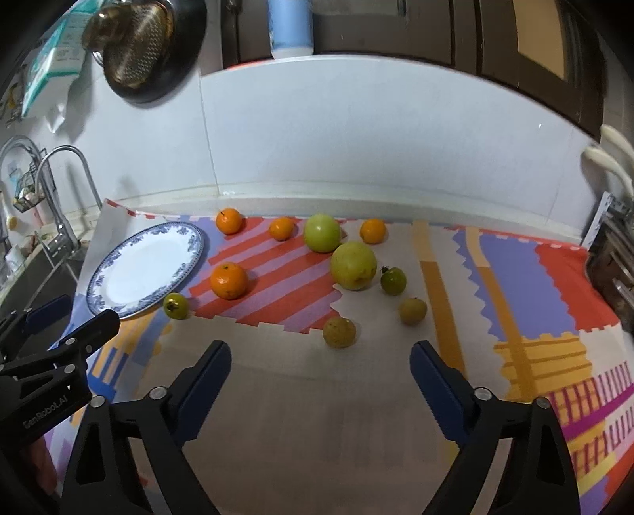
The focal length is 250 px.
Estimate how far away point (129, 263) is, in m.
0.312
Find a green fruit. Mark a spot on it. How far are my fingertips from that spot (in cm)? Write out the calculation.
Where the fingertips would meet: at (322, 340), depth ≈ 12.9 cm
Green fruit: at (322, 233), depth ≈ 29.4 cm
Forward = object depth - fingertip depth = 29.4 - 12.9 = 16.5 cm
Right of the fingertips ≈ 0.1 cm
Down from the fingertips ≈ -8.4 cm
Total distance = sqrt(forward^2 + right^2 + down^2) = sqrt(16.5^2 + 0.1^2 + (-8.4)^2) = 18.5 cm
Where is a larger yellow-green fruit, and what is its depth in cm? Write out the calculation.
Location: (353, 262)
Edges: (353, 241), (353, 290)
Size in the image = 290 - 241 = 49 px
Actual size ≈ 5.0 cm
Depth = focal length * actual size / size in the image = 250 * 5.0 / 49 = 25.5 cm
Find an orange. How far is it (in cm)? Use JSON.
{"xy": [230, 279], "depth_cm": 24.4}
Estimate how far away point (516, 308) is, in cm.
23.0
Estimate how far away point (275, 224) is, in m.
0.325
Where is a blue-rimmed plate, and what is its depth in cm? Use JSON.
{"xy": [150, 263], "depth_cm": 30.9}
